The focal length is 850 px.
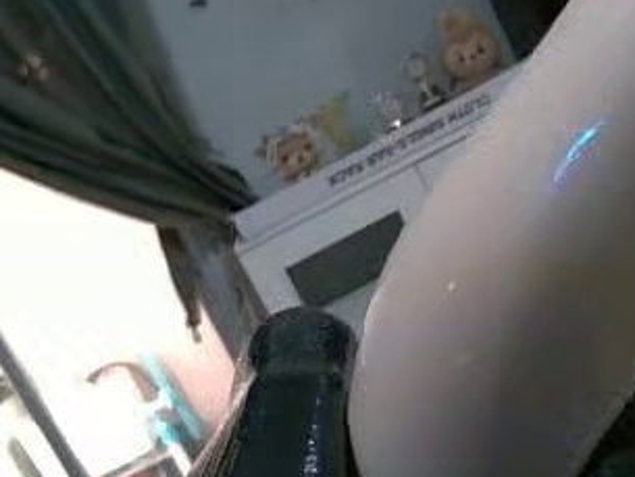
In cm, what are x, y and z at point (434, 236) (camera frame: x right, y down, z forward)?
(0.9, 0.0, 6.5)

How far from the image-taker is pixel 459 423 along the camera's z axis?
0.061m

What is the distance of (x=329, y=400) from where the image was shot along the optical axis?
67 millimetres

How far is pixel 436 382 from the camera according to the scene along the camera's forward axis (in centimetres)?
6.2

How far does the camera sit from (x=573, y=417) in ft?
0.197

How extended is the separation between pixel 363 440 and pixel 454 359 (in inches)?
0.42

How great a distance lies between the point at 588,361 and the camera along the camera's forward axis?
0.193 feet

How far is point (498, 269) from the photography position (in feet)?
0.197

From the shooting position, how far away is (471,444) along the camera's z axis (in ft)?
0.200

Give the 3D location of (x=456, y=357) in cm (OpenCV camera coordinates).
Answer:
(1.0, 0.9, 6.1)

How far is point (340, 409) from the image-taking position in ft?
0.222

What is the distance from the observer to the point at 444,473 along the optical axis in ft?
0.203

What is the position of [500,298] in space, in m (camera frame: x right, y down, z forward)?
(0.013, 0.004, 0.060)
